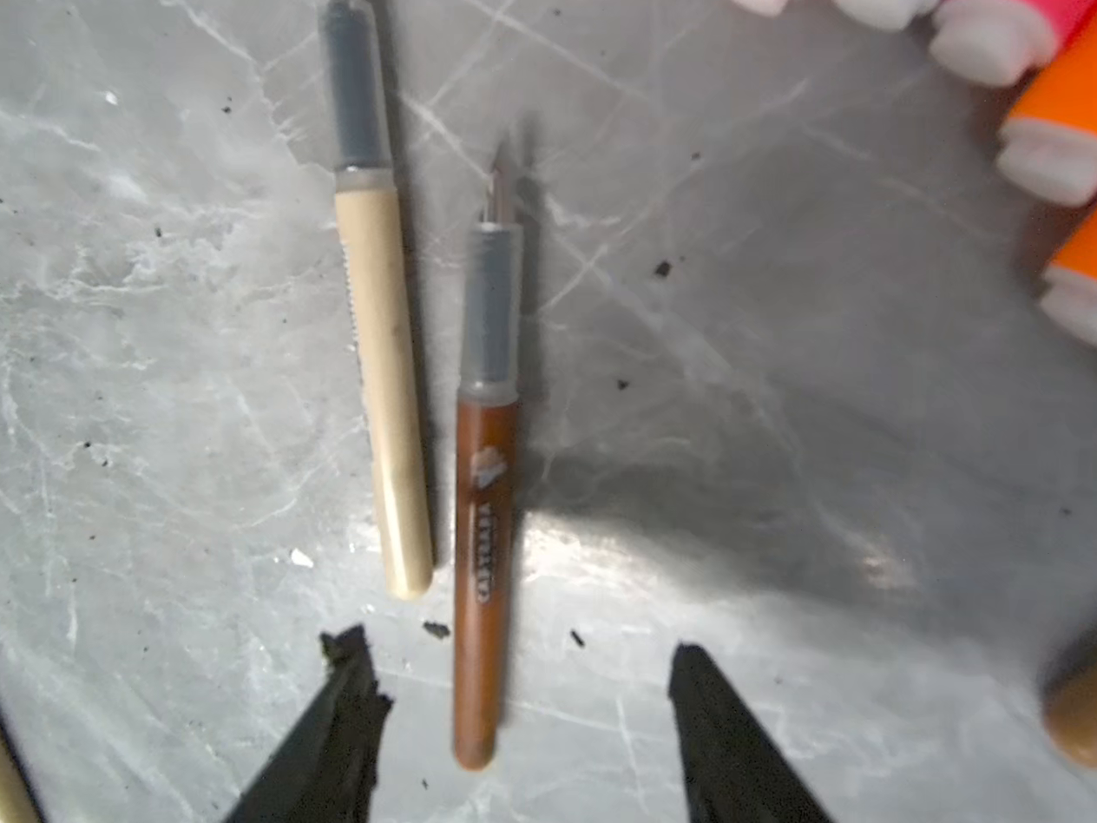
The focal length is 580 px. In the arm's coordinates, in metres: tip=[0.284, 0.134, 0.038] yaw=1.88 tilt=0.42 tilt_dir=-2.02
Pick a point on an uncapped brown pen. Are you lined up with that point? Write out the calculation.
Uncapped brown pen: at (482, 488)
Going straight down, the gripper lands at: (555, 579)
Gap right in the image ~ -0.012 m
Gap up in the image ~ 0.022 m
Image right, in the arm's axes = (cos(yaw), sin(yaw)) = (cos(1.88), sin(1.88)) = (-0.304, 0.953)
Image up, in the arm's axes = (-sin(yaw), cos(yaw)) = (-0.953, -0.304)
Move = gap right * image right + gap up * image up = -0.012 * (-0.304, 0.953) + 0.022 * (-0.953, -0.304) = (-0.017, -0.018) m
Goal = tip + move = (0.284, 0.134) + (-0.017, -0.018) = (0.267, 0.116) m
Length of the move = sqrt((-0.017)**2 + (-0.018)**2) = 0.025 m
Lined up (within 0.02 m)? 0.025 >= 0.02, so no
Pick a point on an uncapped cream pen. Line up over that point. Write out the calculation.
Uncapped cream pen: at (378, 381)
Going straight down, the gripper lands at: (555, 579)
Gap right in the image ~ -0.036 m
Gap up in the image ~ 0.039 m
Image right, in the arm's axes = (cos(yaw), sin(yaw)) = (cos(1.88), sin(1.88)) = (-0.304, 0.953)
Image up, in the arm's axes = (-sin(yaw), cos(yaw)) = (-0.953, -0.304)
Move = gap right * image right + gap up * image up = -0.036 * (-0.304, 0.953) + 0.039 * (-0.953, -0.304) = (-0.026, -0.046) m
Goal = tip + move = (0.284, 0.134) + (-0.026, -0.046) = (0.258, 0.088) m
Length of the move = sqrt((-0.026)**2 + (-0.046)**2) = 0.053 m
Already lined up (within 0.02 m)? 0.053 >= 0.02, so no
